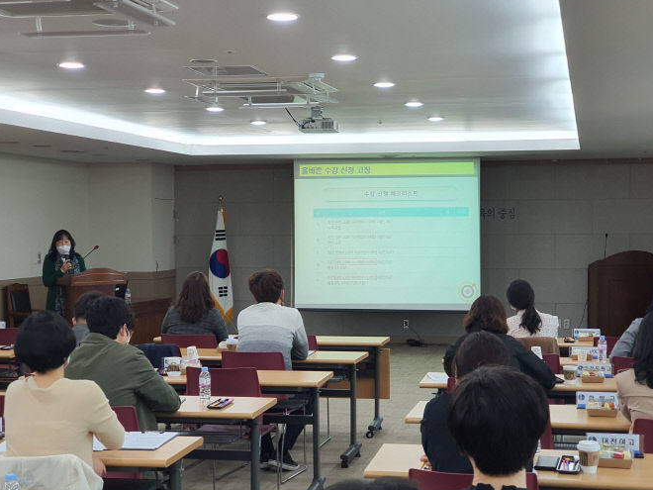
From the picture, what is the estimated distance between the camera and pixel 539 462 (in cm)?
341

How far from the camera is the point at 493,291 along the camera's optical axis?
40.8 ft

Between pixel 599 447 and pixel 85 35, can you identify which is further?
pixel 85 35

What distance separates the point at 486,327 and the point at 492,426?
299cm

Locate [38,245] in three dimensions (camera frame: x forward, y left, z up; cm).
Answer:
(1174, 393, 0)

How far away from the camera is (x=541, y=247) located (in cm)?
1227

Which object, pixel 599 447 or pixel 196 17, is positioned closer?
pixel 599 447

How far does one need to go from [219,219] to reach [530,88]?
642 cm

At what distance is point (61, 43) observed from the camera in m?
5.63

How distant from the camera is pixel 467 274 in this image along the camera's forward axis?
38.2ft

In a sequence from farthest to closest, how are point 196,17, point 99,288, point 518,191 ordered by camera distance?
point 518,191, point 99,288, point 196,17

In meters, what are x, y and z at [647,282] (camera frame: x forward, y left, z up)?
(11.35, -4.23, -0.50)

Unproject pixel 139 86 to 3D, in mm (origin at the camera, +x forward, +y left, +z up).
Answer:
(7379, 1597, 1356)

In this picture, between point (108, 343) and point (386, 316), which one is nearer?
point (108, 343)

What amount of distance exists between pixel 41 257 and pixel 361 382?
6.19m

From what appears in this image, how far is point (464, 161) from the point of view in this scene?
11589 mm

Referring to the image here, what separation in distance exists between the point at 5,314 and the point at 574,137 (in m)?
7.58

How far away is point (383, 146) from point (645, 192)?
3819 millimetres

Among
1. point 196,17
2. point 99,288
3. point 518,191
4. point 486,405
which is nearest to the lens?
point 486,405

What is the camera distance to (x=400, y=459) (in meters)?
3.52

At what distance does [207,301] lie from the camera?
687 centimetres

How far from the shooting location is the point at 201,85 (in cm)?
693

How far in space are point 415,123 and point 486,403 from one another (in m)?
8.23
